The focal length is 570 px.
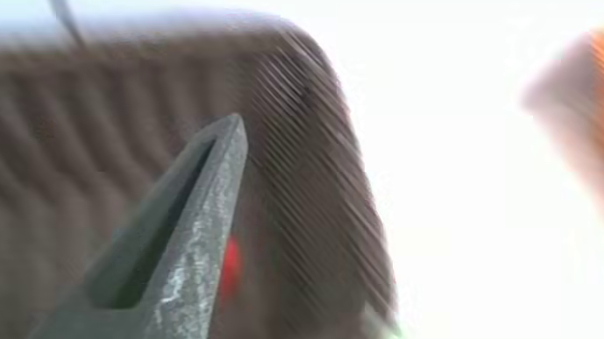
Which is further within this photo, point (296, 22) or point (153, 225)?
point (296, 22)

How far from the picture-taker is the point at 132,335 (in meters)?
0.073

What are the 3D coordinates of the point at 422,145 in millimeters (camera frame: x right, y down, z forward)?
(91, -18, 417)

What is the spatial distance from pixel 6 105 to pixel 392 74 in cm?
23.9

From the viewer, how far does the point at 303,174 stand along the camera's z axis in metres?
0.313

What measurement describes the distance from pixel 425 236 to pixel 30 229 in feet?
0.778

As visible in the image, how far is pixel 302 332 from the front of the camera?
0.310 m

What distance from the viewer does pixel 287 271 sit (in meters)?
0.335

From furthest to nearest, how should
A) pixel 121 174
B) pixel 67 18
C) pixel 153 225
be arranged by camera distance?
pixel 121 174 → pixel 67 18 → pixel 153 225

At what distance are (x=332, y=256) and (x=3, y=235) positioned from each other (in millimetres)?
192

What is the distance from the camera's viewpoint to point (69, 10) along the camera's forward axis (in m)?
0.308

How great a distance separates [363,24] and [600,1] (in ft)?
0.607

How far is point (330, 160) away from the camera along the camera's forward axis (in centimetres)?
28.4

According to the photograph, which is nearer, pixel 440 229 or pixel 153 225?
pixel 153 225

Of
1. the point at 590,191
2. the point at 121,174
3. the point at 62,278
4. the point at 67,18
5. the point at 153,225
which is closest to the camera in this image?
the point at 153,225

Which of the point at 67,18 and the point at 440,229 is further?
the point at 440,229

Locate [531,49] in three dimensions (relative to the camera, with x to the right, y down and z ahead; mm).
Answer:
(180, -94, 420)

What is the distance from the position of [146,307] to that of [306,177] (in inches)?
9.17

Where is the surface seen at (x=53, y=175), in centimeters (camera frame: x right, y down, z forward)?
(-14.7, 0.3, 36.6)

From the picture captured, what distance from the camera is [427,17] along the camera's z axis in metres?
0.365

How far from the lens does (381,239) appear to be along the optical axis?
0.268 meters

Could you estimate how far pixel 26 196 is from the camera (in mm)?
358

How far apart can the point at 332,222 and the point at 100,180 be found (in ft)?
0.537
